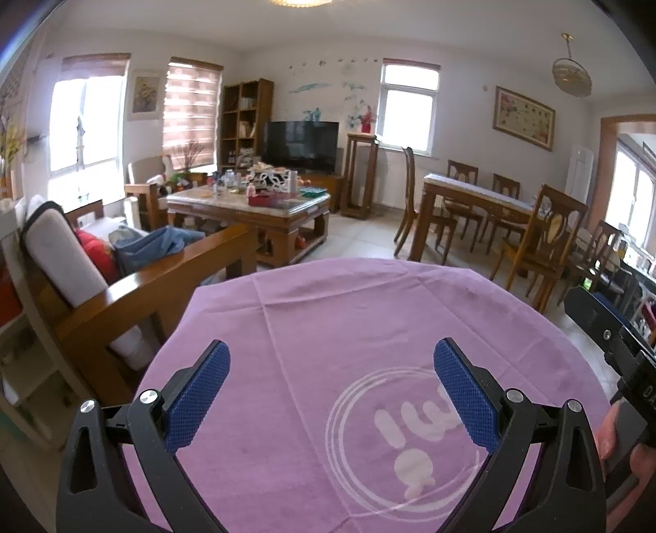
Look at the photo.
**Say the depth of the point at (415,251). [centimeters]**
192.3 centimeters, roughly.

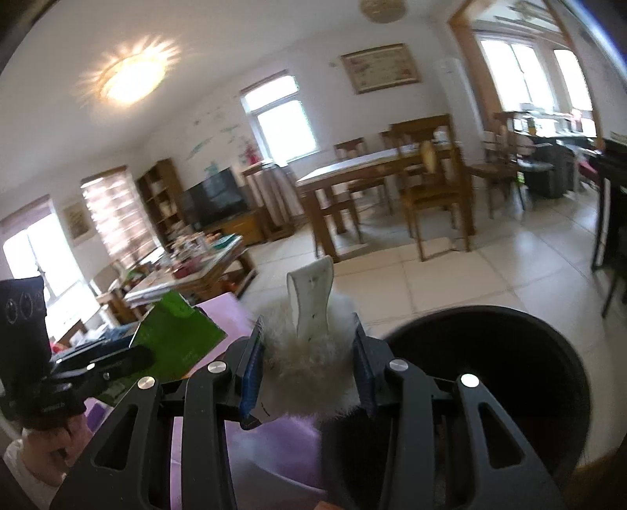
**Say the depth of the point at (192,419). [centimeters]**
4.9 centimeters, roughly.

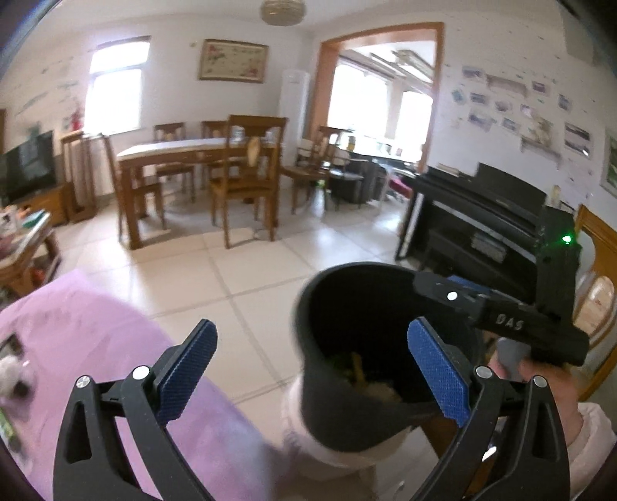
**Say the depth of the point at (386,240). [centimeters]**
218.5 centimeters, roughly.

